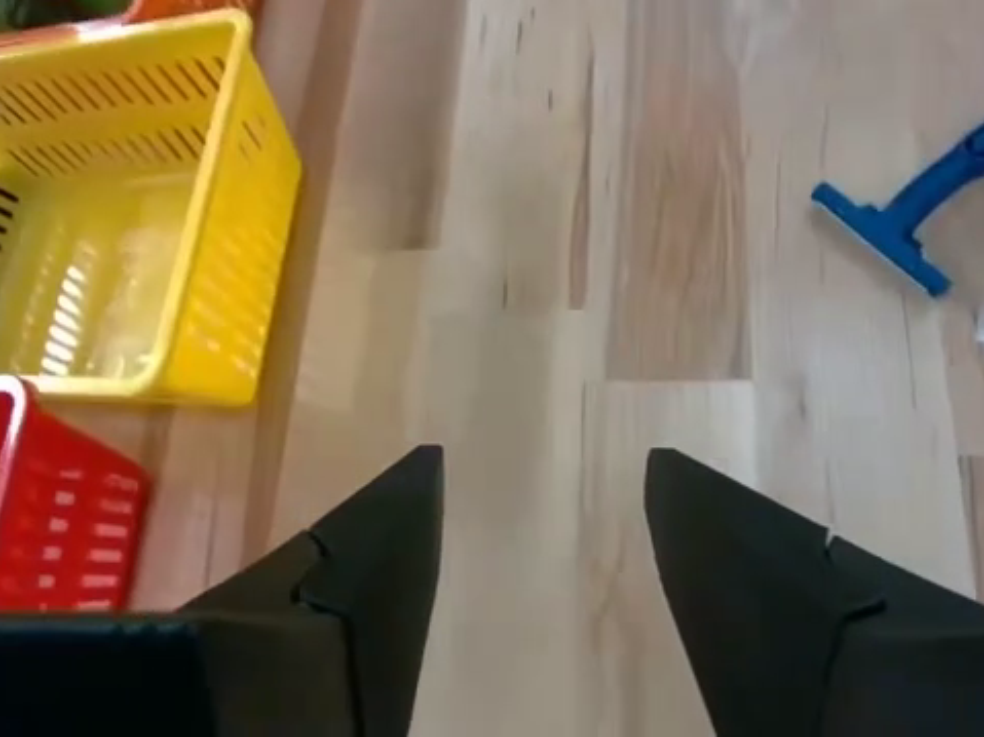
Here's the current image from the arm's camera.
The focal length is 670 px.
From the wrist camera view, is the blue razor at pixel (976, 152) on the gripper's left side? no
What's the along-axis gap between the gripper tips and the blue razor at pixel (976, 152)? I'd say 7.2 cm.
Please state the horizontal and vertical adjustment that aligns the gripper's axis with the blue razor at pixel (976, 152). It's 10.8 cm to the right and 5.1 cm up.
